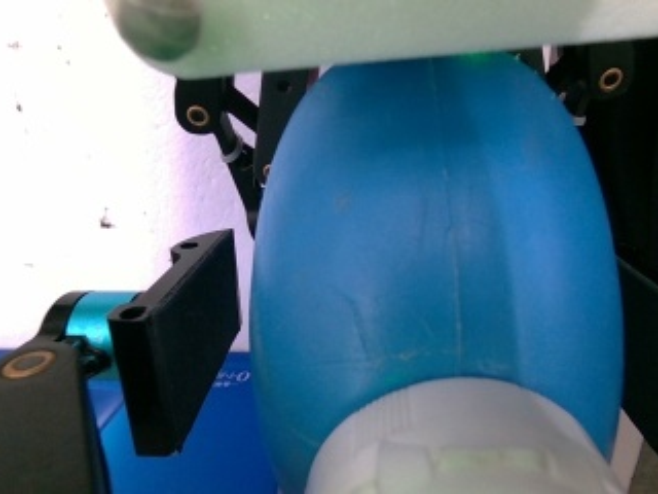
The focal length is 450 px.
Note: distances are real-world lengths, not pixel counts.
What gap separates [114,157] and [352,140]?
236 mm

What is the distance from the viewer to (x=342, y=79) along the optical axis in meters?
0.070

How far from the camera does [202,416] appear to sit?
0.775 ft

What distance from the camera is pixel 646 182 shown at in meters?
0.323

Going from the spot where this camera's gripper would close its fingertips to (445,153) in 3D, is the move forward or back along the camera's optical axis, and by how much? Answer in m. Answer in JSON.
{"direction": "back", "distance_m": 0.049}

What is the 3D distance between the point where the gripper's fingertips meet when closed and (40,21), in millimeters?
248

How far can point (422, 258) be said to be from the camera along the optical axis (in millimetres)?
51

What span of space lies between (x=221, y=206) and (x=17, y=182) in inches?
4.65

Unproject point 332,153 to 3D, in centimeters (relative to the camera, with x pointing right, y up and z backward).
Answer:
(0.1, 1.4, -6.7)

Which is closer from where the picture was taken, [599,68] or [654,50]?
[599,68]

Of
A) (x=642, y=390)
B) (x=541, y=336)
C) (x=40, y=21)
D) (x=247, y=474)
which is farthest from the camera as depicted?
(x=40, y=21)

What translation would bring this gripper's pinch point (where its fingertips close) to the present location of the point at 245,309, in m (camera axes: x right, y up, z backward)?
(-0.071, -0.034, -0.177)

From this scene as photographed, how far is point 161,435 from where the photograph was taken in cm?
7.5

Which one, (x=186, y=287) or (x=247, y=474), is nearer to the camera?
(x=186, y=287)

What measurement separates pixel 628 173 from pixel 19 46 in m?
0.401

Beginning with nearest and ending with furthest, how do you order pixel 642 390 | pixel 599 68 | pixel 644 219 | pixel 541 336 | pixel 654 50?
pixel 541 336, pixel 642 390, pixel 599 68, pixel 654 50, pixel 644 219

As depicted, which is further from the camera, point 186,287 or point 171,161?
point 171,161

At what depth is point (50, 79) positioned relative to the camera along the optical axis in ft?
0.822

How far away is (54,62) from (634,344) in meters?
0.290

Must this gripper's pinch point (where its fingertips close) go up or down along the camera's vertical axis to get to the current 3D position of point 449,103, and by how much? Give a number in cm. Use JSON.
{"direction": "up", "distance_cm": 2.7}

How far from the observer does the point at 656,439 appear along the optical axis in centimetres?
7.3

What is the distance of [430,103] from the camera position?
2.55 inches

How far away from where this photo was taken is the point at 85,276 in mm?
285

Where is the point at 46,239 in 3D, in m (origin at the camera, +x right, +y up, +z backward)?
(-0.171, 0.004, -0.279)

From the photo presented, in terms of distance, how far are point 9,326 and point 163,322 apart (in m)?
0.291

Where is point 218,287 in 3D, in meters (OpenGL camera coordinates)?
(-0.023, -0.008, -0.094)
